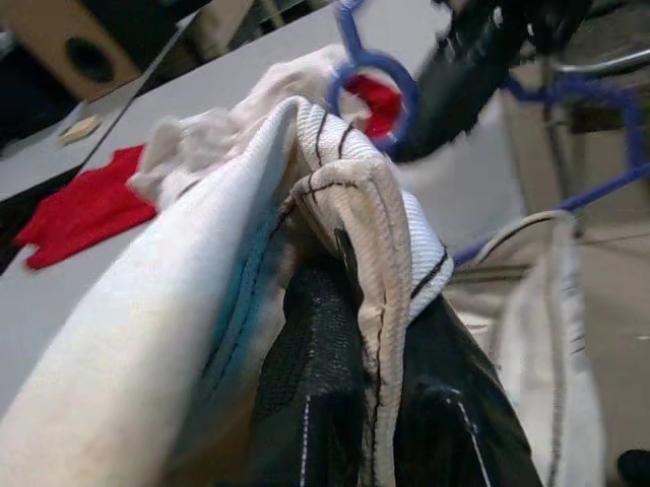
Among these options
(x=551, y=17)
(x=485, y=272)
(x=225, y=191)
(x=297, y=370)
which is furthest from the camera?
(x=485, y=272)

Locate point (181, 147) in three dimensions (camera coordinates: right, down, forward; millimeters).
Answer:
(-143, -97, 399)

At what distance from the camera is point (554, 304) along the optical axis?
210mm

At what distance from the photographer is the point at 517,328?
214mm

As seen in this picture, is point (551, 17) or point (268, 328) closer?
point (268, 328)

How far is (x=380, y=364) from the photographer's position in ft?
0.190

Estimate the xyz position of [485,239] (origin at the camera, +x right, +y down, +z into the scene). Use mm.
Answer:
(100, -4, 262)

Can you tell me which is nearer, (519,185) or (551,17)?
(551,17)

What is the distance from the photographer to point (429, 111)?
0.182 meters

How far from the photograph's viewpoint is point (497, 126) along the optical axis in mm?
316

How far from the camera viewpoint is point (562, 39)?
0.176m

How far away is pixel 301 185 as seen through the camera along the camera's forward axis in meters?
0.079

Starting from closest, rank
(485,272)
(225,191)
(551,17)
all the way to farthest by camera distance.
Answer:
(225,191) < (551,17) < (485,272)

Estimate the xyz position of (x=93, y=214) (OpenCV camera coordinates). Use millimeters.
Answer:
(-318, -44, 556)

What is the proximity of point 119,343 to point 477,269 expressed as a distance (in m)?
0.226

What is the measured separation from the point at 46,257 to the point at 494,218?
56.8 centimetres

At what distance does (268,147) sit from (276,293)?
3.2 centimetres

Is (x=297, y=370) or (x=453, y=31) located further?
(x=453, y=31)

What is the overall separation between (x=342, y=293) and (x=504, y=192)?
245 mm

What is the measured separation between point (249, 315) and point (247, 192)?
0.026 m

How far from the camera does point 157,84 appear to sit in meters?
0.993

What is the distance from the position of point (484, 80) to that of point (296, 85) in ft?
0.803

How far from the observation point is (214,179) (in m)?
0.081
